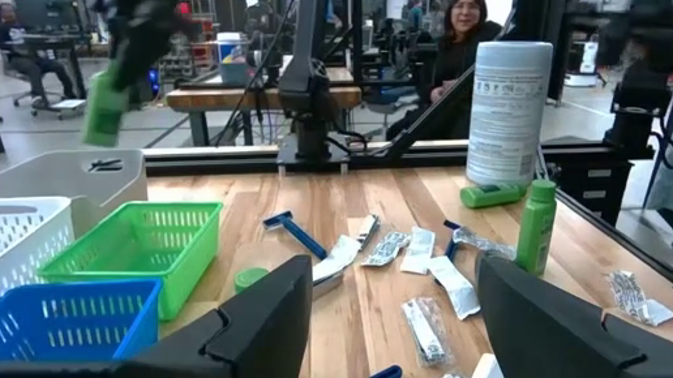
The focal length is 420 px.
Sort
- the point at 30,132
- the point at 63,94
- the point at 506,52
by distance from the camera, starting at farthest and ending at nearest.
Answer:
the point at 63,94, the point at 30,132, the point at 506,52

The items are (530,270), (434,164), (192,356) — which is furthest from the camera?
(434,164)

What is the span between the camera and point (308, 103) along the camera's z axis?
0.70 metres

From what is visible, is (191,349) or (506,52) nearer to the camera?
(191,349)

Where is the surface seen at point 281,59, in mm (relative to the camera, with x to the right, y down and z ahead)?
(-227, -539, 1812)

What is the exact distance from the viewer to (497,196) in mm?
582

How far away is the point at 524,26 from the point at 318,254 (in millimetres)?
508

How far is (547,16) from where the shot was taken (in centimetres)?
66.8

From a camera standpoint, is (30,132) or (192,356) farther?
(30,132)

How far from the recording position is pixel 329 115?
731 mm

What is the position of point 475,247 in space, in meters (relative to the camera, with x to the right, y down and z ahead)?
(0.158, 0.066, 0.468)

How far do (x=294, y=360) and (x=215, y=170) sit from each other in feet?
2.33

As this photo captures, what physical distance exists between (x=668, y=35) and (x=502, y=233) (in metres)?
0.27

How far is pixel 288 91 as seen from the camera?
27.45 inches

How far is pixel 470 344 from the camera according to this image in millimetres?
327

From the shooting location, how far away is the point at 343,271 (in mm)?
438

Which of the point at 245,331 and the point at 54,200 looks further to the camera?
the point at 54,200

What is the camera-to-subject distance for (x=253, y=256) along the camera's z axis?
0.48 metres

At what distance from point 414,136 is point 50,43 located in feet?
15.89

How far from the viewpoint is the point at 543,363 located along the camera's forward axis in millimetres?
74

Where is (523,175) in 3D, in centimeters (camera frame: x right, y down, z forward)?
(30.0, -2.2, 66.2)

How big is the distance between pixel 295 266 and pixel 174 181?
68.5cm

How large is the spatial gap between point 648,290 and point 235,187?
0.57m
